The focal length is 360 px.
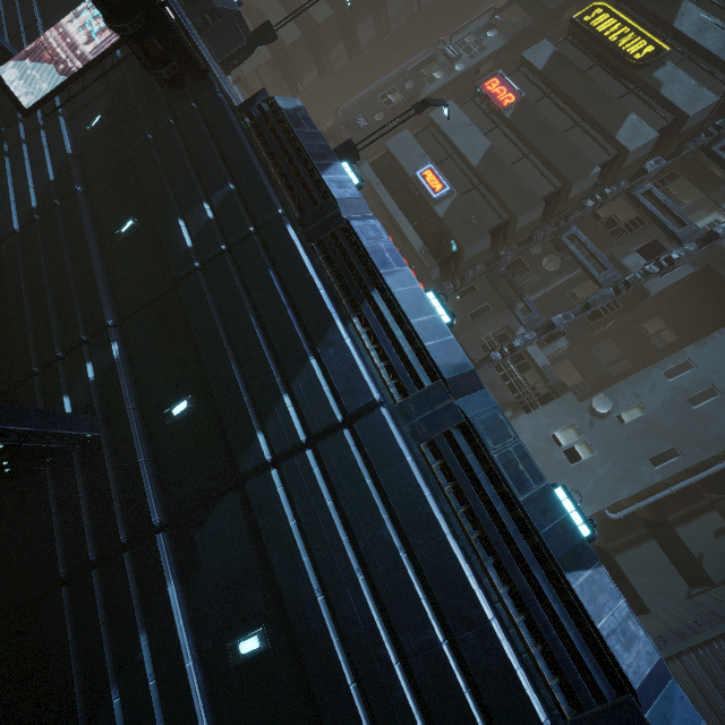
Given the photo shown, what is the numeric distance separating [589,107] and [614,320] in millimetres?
11201

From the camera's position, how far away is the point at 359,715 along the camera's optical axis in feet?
21.0

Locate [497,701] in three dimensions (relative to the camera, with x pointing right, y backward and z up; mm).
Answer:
(2211, -5922, -5543)

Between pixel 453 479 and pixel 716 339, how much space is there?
18.0m

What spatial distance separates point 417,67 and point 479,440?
2756 centimetres

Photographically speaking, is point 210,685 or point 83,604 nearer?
point 210,685

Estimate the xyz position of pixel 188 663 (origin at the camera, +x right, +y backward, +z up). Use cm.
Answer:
(-358, -745, -618)

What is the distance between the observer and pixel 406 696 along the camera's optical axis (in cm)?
628

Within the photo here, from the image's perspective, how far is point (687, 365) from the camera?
56.9 feet

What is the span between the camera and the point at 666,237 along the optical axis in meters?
18.9

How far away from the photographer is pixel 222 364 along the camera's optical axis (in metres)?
9.10

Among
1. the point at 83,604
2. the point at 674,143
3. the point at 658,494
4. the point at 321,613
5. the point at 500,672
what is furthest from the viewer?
the point at 674,143

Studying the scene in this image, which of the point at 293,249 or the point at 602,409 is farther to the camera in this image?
the point at 602,409

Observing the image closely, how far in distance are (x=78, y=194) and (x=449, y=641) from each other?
1691cm

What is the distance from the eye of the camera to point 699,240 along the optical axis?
55.4ft

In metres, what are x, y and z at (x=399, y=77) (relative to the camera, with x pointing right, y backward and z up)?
(2.52, -24.78, 19.48)

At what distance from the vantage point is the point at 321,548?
23.9 ft

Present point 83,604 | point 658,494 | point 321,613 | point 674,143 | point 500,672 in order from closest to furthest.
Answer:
1. point 500,672
2. point 321,613
3. point 83,604
4. point 658,494
5. point 674,143

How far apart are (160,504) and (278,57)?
37817 mm

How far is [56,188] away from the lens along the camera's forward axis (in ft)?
43.1

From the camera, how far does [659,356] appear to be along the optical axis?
70.7 ft

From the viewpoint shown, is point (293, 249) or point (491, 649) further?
point (293, 249)

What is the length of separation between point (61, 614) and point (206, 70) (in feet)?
53.1
